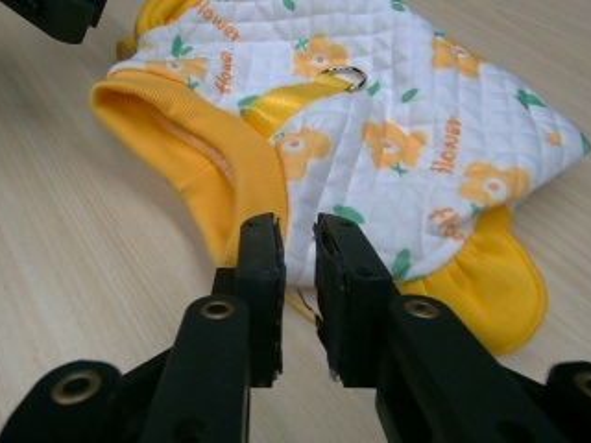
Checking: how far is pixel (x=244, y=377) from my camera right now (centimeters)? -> 5.6cm
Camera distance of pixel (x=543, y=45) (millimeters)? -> 261mm
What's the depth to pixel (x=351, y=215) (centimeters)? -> 16.1cm
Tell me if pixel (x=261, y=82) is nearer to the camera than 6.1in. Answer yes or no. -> no
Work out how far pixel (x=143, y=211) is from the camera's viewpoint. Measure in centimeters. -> 19.1cm
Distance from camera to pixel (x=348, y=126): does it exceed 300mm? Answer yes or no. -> no
